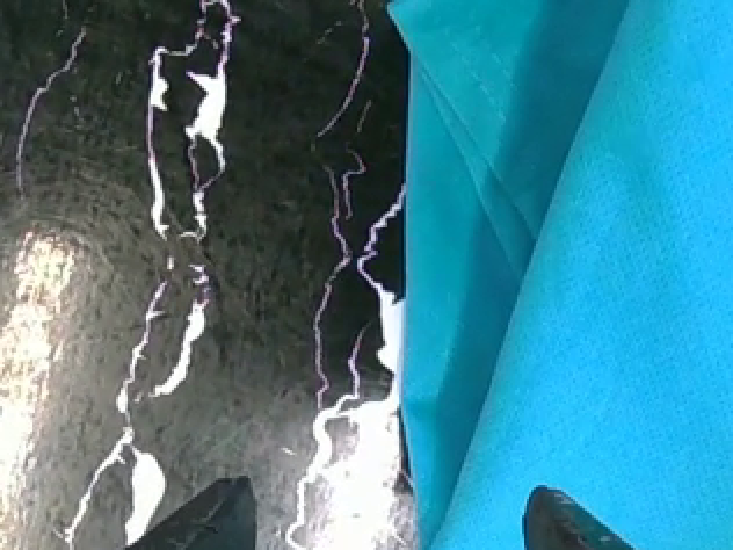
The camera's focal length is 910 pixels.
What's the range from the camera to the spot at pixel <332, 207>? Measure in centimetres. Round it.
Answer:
23
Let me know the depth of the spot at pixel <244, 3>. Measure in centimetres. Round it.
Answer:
22
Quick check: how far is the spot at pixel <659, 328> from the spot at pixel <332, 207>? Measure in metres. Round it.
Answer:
0.09
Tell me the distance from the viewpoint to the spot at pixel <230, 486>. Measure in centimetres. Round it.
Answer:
14
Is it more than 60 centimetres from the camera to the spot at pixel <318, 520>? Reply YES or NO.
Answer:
NO
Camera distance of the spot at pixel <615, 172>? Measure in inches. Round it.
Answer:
7
